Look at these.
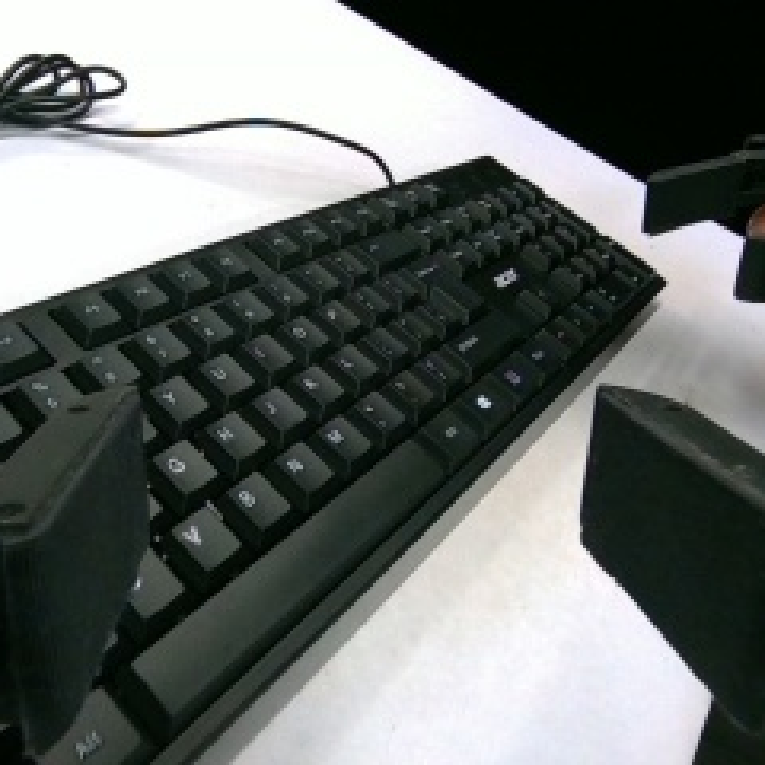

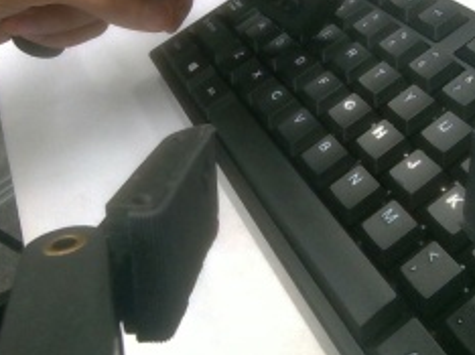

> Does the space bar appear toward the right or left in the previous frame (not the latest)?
left
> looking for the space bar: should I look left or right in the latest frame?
right
